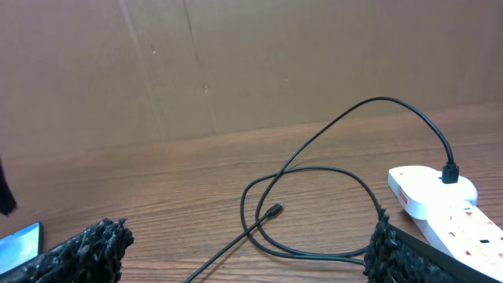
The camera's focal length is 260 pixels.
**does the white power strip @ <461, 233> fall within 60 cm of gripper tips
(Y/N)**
Y.

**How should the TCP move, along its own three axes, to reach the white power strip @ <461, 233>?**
Right: 21.4 cm; down: 12.0 cm; forward: 12.3 cm.

